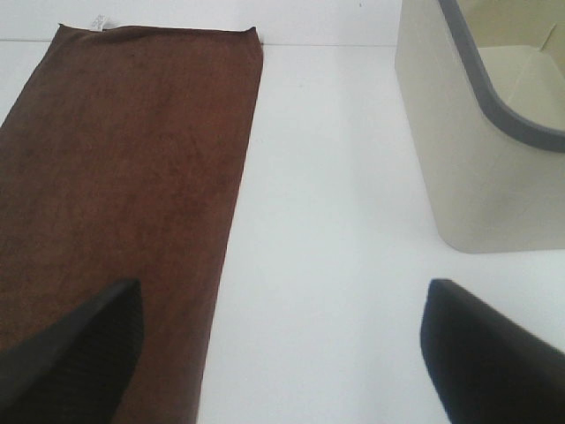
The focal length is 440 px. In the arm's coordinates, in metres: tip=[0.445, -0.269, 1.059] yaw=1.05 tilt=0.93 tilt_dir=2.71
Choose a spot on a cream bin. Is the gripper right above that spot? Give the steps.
Cream bin: at (477, 150)
Where the gripper would land: (313, 422)
Gap right in the image ≈ 0.139 m
Gap up in the image ≈ 0.176 m
Image right, in the arm's axes = (cos(yaw), sin(yaw)) = (cos(1.05), sin(1.05)) = (0.498, 0.867)
Image up, in the arm's axes = (-sin(yaw), cos(yaw)) = (-0.867, 0.498)
Move = gap right × image right + gap up × image up = 0.139 × (0.498, 0.867) + 0.176 × (-0.867, 0.498) = (-0.083, 0.208) m
New position = tip + move = (0.445, -0.269) + (-0.083, 0.208) = (0.362, -0.061) m
Distance to move = √((-0.083)² + 0.208²) = 0.224 m
Lined up (within 0.02 m)? 0.224 ≥ 0.02, so no
